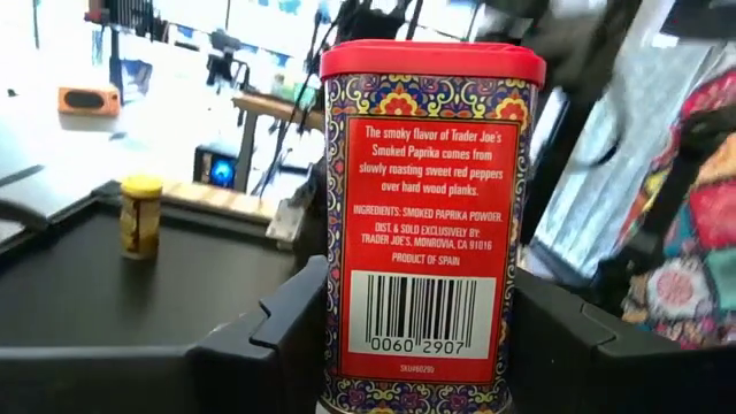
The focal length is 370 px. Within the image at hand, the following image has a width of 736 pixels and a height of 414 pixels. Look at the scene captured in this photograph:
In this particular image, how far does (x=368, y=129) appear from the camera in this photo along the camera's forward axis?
74 millimetres

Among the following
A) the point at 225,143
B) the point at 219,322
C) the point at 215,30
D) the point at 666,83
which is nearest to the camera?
the point at 219,322

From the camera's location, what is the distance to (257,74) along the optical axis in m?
3.56

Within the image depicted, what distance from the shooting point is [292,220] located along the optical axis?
72.1cm

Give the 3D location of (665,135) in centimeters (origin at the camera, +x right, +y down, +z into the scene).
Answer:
(203.7, -52.4, 255.3)

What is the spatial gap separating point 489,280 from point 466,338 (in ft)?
0.04

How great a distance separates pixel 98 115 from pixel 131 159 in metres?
1.11

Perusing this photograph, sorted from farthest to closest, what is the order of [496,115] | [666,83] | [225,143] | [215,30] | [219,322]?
[215,30] > [666,83] > [225,143] > [219,322] > [496,115]

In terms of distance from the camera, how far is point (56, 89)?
3320 mm

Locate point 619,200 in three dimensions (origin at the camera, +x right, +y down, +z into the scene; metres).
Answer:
(1.871, -0.075, 2.786)

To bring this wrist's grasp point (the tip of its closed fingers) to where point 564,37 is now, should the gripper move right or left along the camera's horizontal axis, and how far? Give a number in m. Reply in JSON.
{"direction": "right", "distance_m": 0.151}

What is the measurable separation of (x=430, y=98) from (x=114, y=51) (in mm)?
4394

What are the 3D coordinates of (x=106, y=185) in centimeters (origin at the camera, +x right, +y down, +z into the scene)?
(-46.9, -4.4, 65.2)

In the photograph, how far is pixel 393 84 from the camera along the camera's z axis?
7.2cm

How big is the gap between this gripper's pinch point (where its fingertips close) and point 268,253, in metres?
0.56

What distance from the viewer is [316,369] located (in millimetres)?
78

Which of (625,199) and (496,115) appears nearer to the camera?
(496,115)

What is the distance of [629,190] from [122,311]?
318.4 centimetres

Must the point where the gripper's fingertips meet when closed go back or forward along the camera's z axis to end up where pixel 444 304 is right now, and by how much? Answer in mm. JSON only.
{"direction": "back", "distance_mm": 33}

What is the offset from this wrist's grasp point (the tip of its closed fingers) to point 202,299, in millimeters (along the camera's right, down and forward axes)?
(-235, 100, 386)

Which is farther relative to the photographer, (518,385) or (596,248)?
(596,248)

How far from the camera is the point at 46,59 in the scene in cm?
341.5

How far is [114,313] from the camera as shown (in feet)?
1.43

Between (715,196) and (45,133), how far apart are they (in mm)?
4464

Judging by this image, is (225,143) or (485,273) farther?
(225,143)

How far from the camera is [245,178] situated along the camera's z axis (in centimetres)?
209.5

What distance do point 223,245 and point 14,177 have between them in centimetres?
242.5
